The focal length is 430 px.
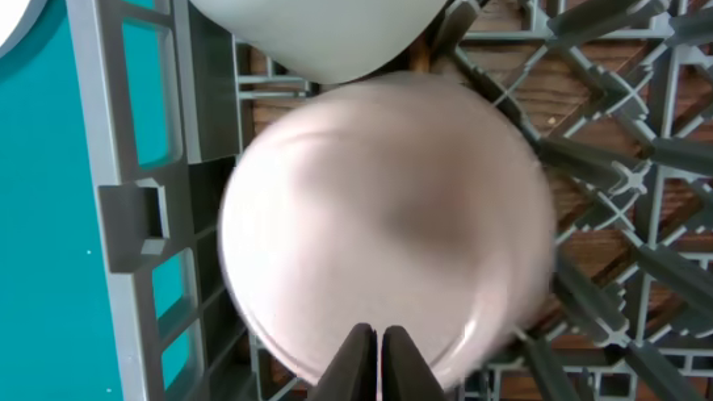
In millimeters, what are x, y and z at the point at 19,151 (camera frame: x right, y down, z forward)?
(-187, -27, 243)

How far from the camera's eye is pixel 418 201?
0.394 feet

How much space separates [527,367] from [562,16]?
17.3 cm

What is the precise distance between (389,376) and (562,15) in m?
0.16

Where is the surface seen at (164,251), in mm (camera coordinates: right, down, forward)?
(-69, 18, 156)

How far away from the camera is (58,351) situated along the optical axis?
27.2 centimetres

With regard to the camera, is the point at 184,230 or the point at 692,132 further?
the point at 692,132

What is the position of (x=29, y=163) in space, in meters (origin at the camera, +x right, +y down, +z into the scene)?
(-0.182, -0.021, 0.244)

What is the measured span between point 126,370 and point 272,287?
65mm

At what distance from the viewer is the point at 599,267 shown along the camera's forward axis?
219mm

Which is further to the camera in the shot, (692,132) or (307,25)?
(692,132)

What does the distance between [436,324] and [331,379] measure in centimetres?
5.7

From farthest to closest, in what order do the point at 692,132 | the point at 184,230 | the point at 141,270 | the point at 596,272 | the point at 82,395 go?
the point at 82,395 > the point at 596,272 > the point at 692,132 > the point at 184,230 > the point at 141,270

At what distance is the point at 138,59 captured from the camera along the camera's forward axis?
0.22 meters

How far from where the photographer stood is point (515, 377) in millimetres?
234

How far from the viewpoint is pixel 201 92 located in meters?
0.17

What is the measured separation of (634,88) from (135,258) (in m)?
0.21

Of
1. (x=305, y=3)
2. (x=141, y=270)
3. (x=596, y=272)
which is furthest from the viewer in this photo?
(x=596, y=272)

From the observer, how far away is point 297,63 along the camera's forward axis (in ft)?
0.47

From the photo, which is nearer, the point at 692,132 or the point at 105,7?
the point at 105,7

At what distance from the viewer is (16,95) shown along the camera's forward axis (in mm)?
235

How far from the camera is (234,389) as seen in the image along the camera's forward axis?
22.5 centimetres

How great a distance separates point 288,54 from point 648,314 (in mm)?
224
